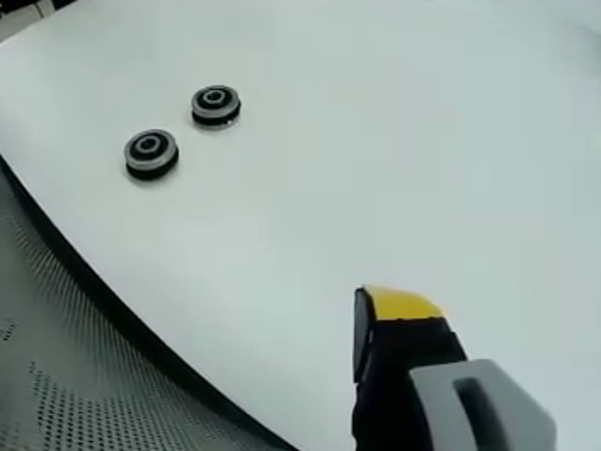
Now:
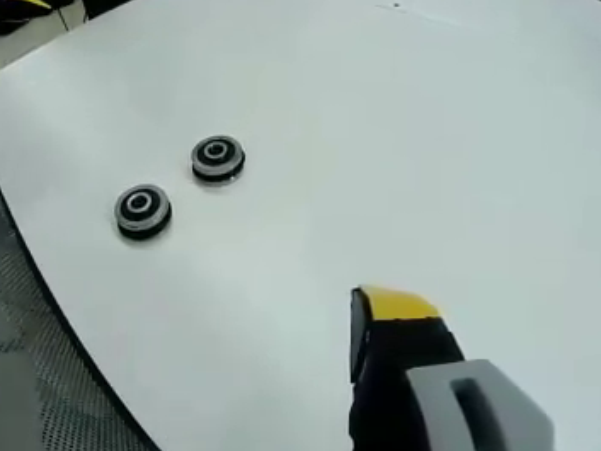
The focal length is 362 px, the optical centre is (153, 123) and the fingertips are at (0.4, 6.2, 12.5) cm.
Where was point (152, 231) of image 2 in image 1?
[161, 170]
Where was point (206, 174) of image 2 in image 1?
[206, 117]
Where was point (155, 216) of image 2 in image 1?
[164, 157]
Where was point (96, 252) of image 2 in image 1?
[107, 196]
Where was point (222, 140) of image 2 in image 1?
[219, 88]
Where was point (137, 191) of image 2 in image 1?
[146, 135]
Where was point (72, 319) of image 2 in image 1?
[90, 260]
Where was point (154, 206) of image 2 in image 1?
[162, 148]
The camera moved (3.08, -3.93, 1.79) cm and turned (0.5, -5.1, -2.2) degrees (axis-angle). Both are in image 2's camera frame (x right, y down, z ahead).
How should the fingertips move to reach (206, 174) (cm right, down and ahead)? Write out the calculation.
Match in image 1: (206, 117)
Lens distortion: small
Without the rotation = (206, 117) rotated by (-0.5, 5.1, 2.2) degrees = (240, 123)
Shift in y = 123 − 174 = -51 px
Pixels from centre = 123 − 123 = 0 px
Depth = (focal length × move down − pixels from centre × move ahead) / shift = (362 × (-3.93) − 0 × 1.79) / (-51) = (-1422.66 − 0) / (-51) = -1422.66 / (-51) = 27.9 cm
Right of the camera = (x − centre x) × depth / focal length = (206 − 153) × 27.9 / 362 = 4.1 cm
Down from the camera = (y − centre y) × depth / focal length = (174 − 123) × 27.9 / 362 = 3.9 cm
Offset = (right, down, depth) − fingertips = (4.1, 3.9, 27.9) − (0.4, 6.2, 12.5) = (3.7, -2.3, 15.4) cm
Between the fingers? no
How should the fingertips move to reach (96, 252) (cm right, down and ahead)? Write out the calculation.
Match in image 1: (107, 196)
Lens distortion: too large to triangulate
Estimated depth ≈ 26.1 cm
Right of the camera ≈ -4.4 cm
Down from the camera ≈ 9.8 cm
Offset = (right, down, depth) − fingertips = (-4.4, 9.8, 26.1) − (0.4, 6.2, 12.5) = (-4.8, 3.6, 13.6) cm
Between the fingers? no
